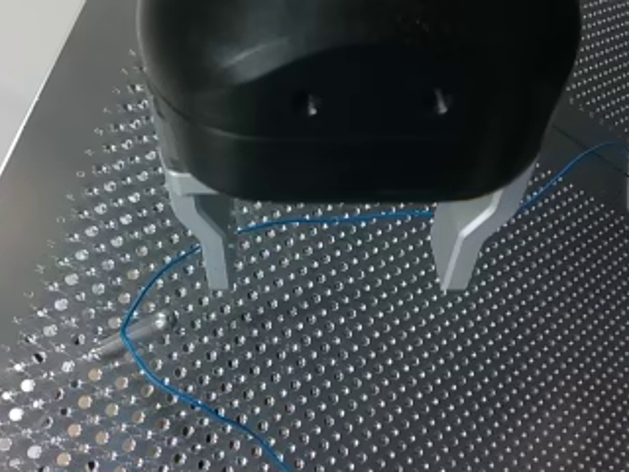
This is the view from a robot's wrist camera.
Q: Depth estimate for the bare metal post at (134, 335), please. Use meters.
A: Maybe 0.45 m.
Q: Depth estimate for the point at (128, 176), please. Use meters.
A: Maybe 0.48 m.
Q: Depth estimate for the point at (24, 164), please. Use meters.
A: Maybe 0.44 m.
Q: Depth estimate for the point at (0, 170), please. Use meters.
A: Maybe 0.43 m.
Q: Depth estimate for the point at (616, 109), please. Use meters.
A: Maybe 0.86 m.
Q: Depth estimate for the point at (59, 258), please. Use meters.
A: Maybe 0.43 m.
